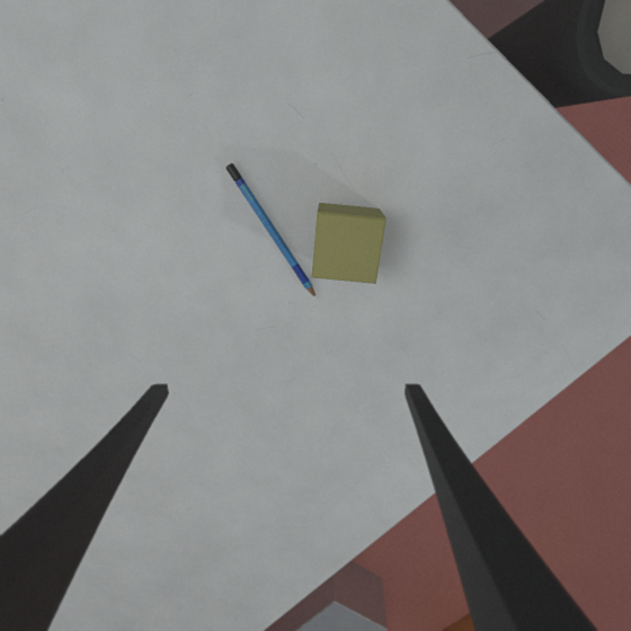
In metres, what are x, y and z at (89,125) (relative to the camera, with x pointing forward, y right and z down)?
(0.311, -0.178, -0.150)

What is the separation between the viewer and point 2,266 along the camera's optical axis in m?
0.362

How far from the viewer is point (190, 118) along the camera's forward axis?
0.307 m

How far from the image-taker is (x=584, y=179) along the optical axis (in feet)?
1.025

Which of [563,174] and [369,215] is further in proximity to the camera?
[563,174]

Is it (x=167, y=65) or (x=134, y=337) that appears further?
(x=134, y=337)

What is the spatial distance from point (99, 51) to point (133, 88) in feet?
0.104

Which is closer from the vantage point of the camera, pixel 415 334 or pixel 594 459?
pixel 415 334

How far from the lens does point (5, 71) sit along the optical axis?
0.299 meters

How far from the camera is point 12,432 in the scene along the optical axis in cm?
44.0

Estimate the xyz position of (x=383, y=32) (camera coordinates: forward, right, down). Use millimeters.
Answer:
(279, 48, -200)

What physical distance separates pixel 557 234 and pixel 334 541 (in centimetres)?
42.2

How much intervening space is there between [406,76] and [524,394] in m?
0.309

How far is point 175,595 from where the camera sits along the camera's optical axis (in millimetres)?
546

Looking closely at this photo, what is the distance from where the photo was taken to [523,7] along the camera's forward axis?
78.7 centimetres

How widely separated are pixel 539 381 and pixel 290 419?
9.92 inches

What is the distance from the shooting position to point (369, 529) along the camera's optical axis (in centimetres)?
47.8
